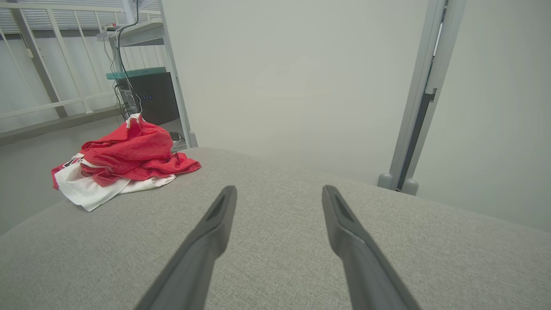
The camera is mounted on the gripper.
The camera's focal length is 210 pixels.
How much distance separates the camera from the surface at <61, 52> (mm)? Just the number.
2013
What distance separates the surface at <361, 283> from the camera (mm)? Just the number.
64
For this photo, is the surface at <420, 100> or the surface at <105, 55> closer to the camera?
surface at <420, 100>
Out of the surface at <135, 221> and the surface at <201, 19>, which one is the farther away?
surface at <201, 19>
